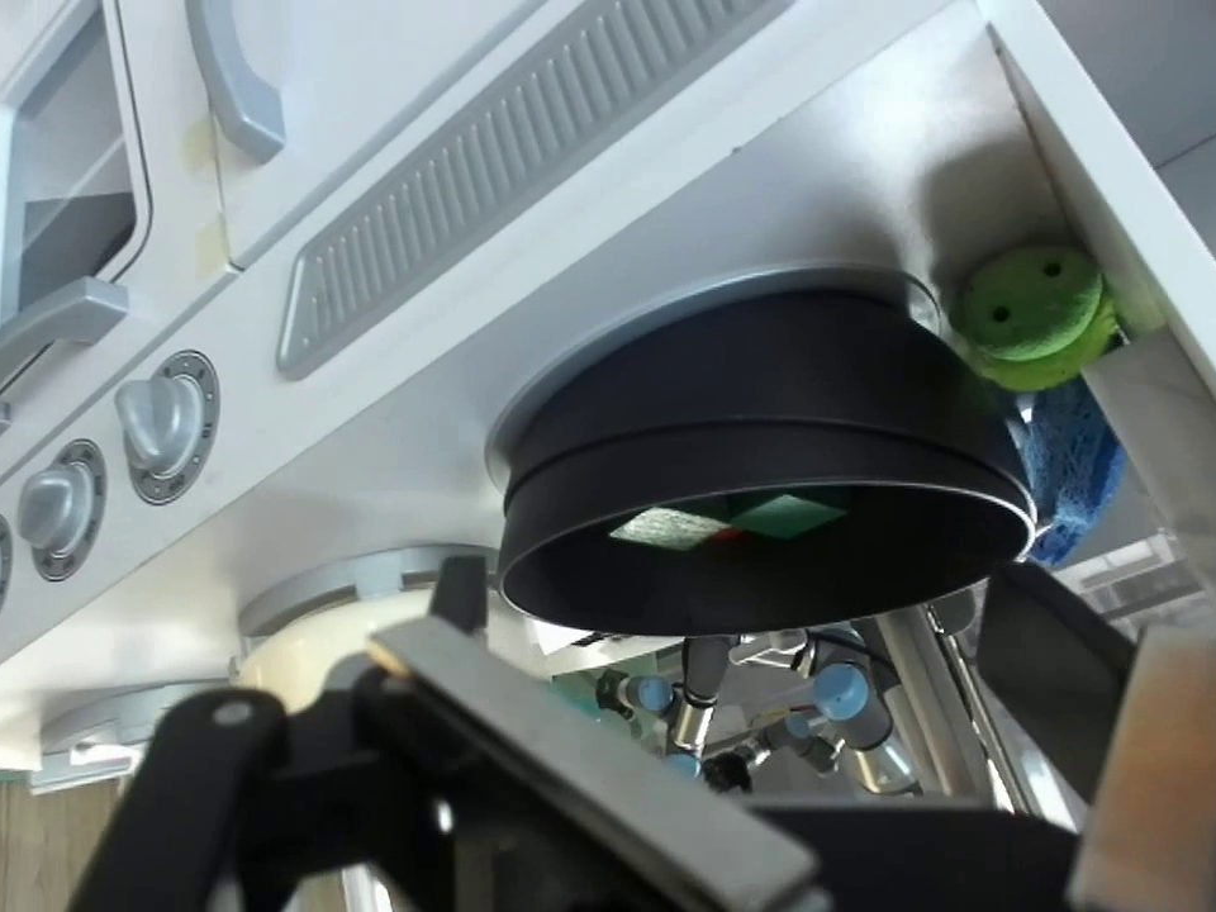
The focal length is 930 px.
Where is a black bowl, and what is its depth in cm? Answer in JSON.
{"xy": [750, 392], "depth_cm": 24.0}
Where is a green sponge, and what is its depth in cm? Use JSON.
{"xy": [1034, 310], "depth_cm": 25.8}
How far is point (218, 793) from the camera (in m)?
0.088
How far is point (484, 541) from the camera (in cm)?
38.5
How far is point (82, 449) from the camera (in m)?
0.375
